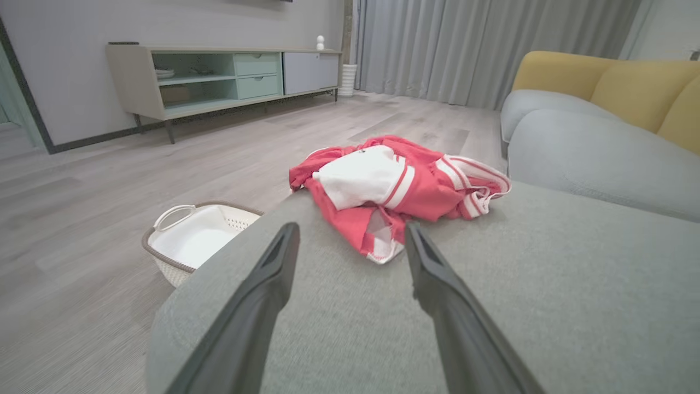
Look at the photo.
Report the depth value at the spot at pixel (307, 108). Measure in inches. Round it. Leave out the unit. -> 102
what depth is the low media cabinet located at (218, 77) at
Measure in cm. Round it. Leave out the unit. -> 170
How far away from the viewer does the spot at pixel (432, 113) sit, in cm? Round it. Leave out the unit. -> 286
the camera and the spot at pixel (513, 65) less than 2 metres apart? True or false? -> False
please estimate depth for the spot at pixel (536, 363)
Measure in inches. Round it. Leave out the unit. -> 7
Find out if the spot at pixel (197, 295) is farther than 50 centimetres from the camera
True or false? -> False
